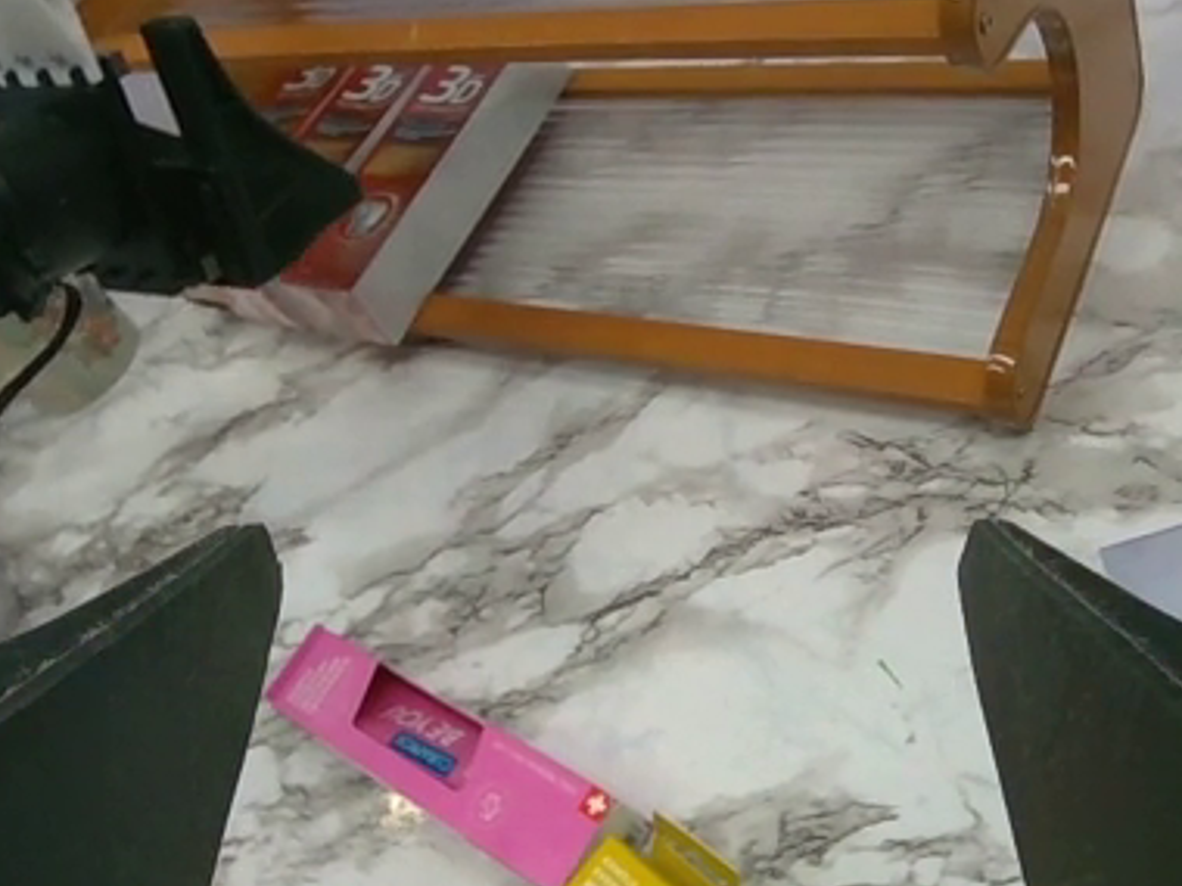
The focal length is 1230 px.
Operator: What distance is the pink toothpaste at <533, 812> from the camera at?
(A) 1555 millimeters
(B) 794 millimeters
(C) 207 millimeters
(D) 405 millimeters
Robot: (D)
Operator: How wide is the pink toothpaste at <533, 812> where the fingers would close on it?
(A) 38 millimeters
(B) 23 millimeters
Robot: (A)
